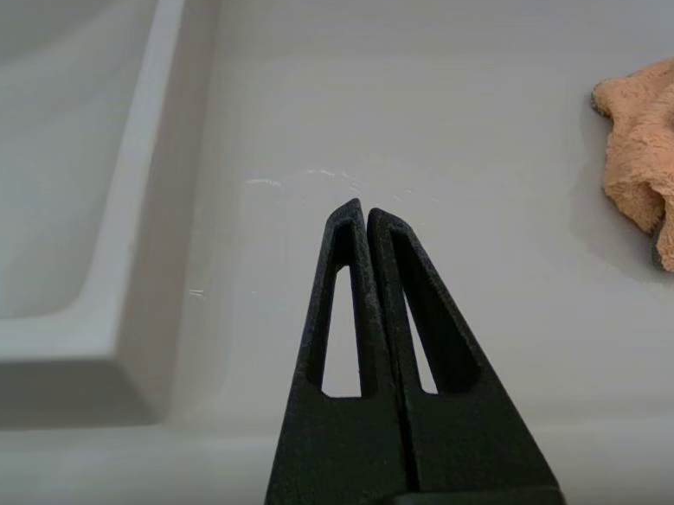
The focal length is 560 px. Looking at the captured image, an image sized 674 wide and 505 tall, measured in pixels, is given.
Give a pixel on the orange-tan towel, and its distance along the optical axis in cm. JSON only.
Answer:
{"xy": [673, 156], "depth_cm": 25.3}

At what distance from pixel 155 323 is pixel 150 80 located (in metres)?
0.113

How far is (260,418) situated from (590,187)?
0.203 meters

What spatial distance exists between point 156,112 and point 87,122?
129 millimetres

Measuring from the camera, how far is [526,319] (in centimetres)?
24.9

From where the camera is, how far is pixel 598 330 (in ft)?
0.805

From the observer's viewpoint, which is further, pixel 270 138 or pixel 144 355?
pixel 270 138

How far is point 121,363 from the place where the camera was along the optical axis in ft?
0.621

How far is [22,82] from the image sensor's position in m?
0.390

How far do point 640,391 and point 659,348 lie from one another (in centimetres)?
2.4

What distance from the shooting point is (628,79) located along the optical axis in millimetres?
313

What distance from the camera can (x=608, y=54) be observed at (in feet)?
1.138

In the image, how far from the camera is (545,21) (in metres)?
0.365

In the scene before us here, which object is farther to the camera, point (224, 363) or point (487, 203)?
point (487, 203)

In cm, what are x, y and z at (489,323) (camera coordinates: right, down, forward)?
(6.8, 3.2, 24.8)

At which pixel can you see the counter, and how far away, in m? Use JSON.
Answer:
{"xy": [431, 87], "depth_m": 0.331}

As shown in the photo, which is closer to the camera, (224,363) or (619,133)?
(224,363)

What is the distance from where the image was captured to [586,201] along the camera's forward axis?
286mm

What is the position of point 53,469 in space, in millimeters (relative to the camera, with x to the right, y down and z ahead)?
(-112, 86, 217)
